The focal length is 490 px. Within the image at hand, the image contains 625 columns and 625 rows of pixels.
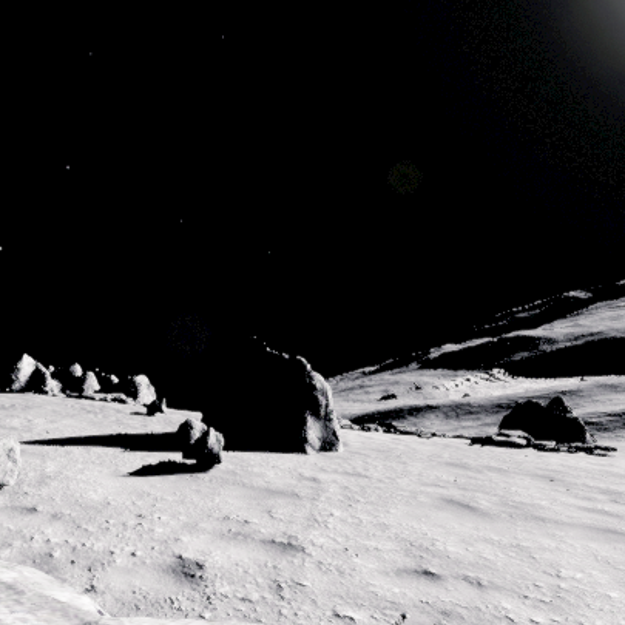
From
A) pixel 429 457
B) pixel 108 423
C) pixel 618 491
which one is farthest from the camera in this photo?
pixel 108 423

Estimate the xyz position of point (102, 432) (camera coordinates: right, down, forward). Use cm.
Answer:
(-473, 262, 1158)

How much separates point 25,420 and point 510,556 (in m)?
11.2

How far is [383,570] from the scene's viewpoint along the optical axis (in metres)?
4.85

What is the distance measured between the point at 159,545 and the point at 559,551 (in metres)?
4.12

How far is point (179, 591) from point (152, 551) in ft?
2.90

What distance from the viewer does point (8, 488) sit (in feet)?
21.7

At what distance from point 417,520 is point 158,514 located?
312 centimetres

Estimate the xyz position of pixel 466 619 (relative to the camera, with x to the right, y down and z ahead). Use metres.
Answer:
(1.14, 2.24, 4.02)

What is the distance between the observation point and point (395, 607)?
13.6ft

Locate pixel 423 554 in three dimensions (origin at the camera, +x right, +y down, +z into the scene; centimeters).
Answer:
(110, 236, 530)

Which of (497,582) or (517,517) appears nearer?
(497,582)

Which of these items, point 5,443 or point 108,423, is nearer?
point 5,443

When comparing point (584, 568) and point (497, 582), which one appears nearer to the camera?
point (497, 582)

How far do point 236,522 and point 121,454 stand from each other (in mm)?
4082

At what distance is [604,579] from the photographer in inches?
193

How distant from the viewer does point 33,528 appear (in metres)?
5.35

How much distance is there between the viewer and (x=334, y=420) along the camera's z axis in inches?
500

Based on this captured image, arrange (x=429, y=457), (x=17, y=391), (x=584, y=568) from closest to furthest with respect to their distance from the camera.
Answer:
(x=584, y=568) < (x=429, y=457) < (x=17, y=391)

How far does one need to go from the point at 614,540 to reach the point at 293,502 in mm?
3867

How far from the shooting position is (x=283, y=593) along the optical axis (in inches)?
170

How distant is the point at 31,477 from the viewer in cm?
721

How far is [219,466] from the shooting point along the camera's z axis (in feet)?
29.6
